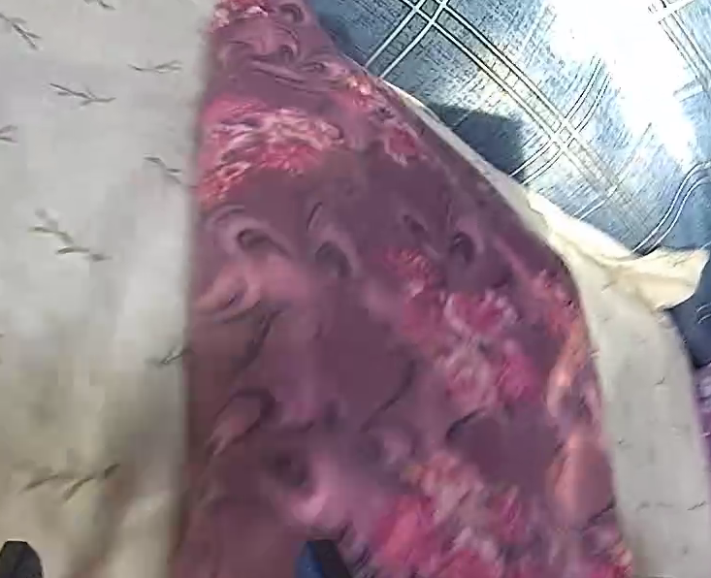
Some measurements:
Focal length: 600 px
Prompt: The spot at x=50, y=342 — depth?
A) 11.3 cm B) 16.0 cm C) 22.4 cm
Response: B

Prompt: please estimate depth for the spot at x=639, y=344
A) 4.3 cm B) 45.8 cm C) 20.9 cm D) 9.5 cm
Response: B

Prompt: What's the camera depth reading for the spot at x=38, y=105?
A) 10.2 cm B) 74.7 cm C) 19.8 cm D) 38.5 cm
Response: C

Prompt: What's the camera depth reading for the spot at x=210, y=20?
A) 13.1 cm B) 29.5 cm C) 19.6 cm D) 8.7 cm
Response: B

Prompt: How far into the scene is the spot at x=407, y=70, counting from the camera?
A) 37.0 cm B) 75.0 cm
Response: A

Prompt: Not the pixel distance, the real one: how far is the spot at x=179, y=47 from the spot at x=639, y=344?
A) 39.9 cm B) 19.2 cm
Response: A

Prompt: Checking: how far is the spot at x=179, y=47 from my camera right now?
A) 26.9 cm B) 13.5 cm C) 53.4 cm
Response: A

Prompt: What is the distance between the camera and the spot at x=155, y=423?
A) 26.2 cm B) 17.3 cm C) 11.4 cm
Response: B

